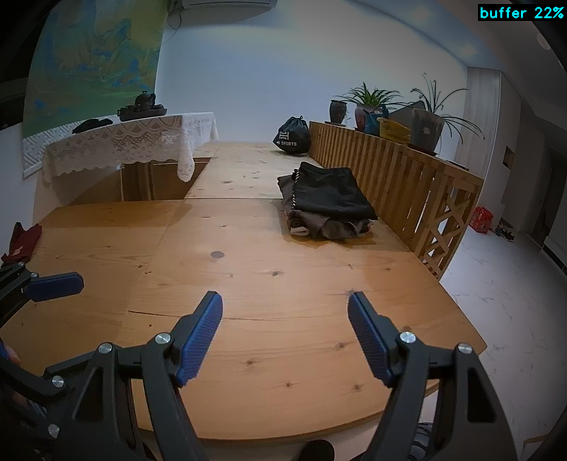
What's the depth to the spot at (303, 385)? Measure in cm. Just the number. 25.5
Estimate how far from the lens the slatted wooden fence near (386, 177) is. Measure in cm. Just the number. 69.8
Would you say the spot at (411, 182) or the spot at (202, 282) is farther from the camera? spot at (411, 182)
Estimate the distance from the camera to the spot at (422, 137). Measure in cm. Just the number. 58.1
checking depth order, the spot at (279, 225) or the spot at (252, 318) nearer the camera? spot at (252, 318)
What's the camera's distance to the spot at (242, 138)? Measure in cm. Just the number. 171.1
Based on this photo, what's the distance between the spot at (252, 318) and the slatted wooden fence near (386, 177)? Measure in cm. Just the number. 65.2
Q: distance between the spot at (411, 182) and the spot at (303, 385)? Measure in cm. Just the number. 61.8
